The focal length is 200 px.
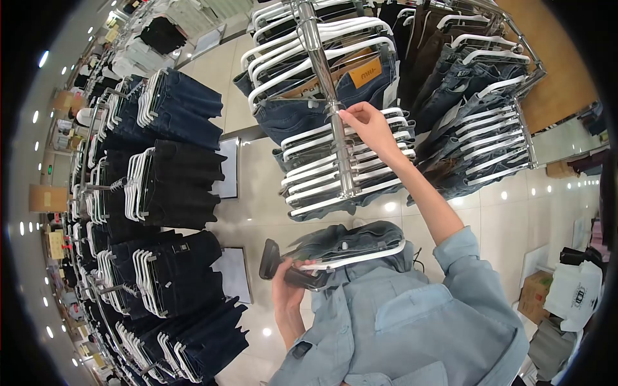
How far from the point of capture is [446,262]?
0.308 m

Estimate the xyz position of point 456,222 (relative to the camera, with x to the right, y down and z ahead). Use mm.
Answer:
(286, 43, 322)

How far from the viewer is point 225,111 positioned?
5.931ft

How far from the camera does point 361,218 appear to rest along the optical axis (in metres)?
1.572

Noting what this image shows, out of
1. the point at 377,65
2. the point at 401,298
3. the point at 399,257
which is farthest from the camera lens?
the point at 399,257

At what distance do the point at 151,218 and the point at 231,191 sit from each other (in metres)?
1.050

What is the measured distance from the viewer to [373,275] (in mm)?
398

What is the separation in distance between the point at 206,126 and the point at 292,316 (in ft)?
3.945

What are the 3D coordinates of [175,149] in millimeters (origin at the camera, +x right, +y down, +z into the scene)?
(-710, -262, 812)

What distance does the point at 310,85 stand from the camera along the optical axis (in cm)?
41.2

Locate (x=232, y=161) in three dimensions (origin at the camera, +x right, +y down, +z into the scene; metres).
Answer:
(-0.782, -0.378, 1.769)

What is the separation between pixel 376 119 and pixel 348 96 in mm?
167

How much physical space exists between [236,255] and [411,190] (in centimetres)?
176.8

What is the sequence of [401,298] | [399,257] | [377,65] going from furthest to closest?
[399,257] → [377,65] → [401,298]

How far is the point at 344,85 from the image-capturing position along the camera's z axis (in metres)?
0.413

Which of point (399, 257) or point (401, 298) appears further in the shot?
point (399, 257)

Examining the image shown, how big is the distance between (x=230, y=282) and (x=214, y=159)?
4.065ft

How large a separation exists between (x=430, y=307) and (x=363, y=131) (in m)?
0.316

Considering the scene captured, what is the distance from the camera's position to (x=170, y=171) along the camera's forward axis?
825mm

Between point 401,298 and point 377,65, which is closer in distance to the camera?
point 401,298

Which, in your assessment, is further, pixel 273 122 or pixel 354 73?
pixel 273 122

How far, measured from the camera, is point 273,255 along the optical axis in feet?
1.408

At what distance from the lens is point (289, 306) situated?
0.390 metres
